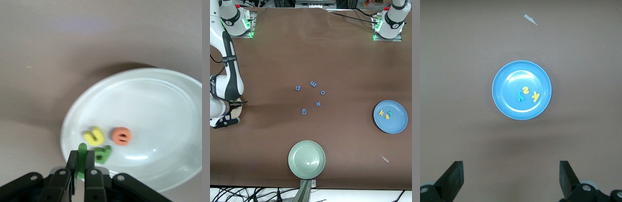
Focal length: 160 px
Which one is more distant from the lens: the beige plate seen at [177, 109] or point [197, 186]?
Looking at the beige plate seen at [177, 109] and point [197, 186], the one further back is point [197, 186].

Need to know the nearer one: point [38, 165] or point [117, 131].
Between point [38, 165] and point [117, 131], the one more in the foreground is point [117, 131].

I'd like the distance from the camera to point [155, 97]. [inches]
From where the picture was taken, point [155, 97] is about 8.0 in away.

Depth reading at point [87, 69] in inches?
The camera sees point [87, 69] at a depth of 7.5 in.

whether point [30, 64] is farther from the viewer than point [39, 160]
(yes/no)
no

